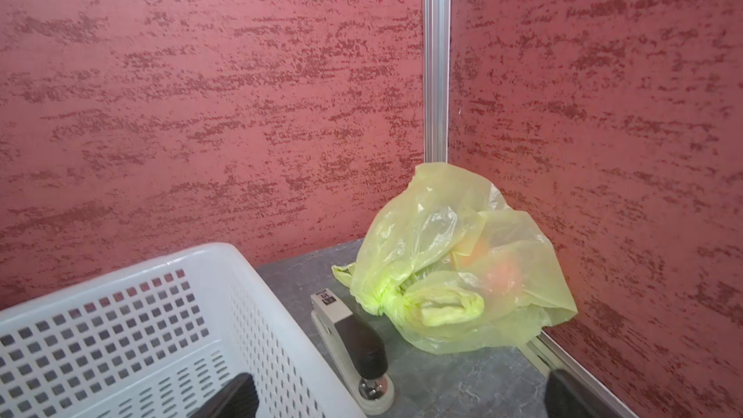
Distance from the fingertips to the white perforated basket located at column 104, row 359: 34.6 centimetres.
